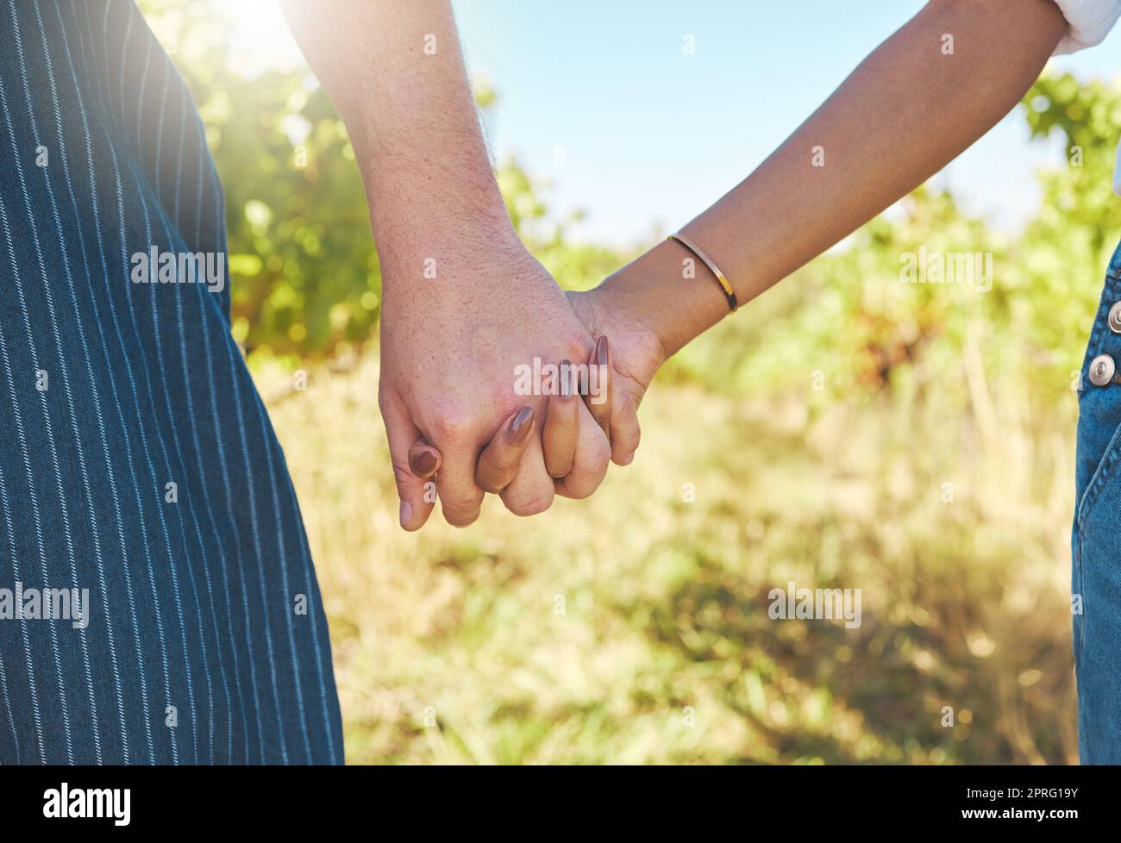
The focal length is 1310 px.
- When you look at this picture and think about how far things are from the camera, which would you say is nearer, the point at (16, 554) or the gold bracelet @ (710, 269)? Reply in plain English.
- The point at (16, 554) is closer to the camera.
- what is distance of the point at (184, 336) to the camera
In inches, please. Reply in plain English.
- The point at (184, 336) sits about 23.5 in away.
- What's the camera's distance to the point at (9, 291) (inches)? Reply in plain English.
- It's roughly 20.4 in from the lens.
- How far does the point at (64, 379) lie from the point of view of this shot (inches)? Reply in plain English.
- It's roughly 20.7 in from the lens.
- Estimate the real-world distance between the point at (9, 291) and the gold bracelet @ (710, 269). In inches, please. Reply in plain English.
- ~13.3 in
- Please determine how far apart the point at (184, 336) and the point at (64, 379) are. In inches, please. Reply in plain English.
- Approximately 3.1 in.
